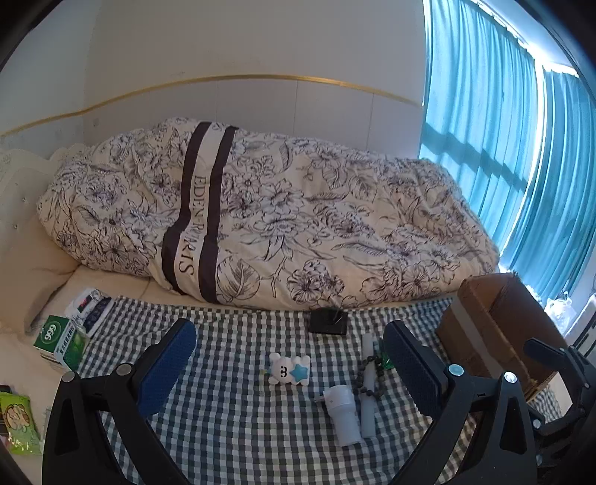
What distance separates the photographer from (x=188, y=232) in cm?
51.5

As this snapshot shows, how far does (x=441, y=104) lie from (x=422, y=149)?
35.7 cm

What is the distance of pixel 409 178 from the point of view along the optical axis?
67.0cm

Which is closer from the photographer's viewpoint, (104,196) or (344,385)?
(344,385)

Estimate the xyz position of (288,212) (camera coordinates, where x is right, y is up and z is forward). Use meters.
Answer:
(-0.003, 0.119, 0.625)

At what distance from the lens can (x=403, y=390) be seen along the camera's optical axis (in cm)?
32.0

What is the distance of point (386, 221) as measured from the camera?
609 millimetres

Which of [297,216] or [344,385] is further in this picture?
[297,216]

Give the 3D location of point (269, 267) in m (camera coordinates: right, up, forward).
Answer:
(-0.040, -0.022, 0.472)

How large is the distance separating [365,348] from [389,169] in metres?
0.587

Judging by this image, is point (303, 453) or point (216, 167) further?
point (216, 167)

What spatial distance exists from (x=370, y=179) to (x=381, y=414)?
0.634 meters

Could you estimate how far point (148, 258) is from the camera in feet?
1.384

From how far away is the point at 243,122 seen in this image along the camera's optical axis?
97.4 centimetres

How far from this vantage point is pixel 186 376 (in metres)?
0.325

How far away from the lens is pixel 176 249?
1.429 ft

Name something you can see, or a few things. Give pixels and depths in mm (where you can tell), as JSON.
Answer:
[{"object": "green snack bag", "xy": [18, 421]}, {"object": "blue star", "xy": [300, 372], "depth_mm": 321}, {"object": "open cardboard box", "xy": [495, 335]}, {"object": "white bottle", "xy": [342, 410], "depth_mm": 273}, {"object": "white tube", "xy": [368, 415], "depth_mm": 281}, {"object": "green carton", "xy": [60, 341]}]

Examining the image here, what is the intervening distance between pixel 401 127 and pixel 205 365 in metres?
1.350
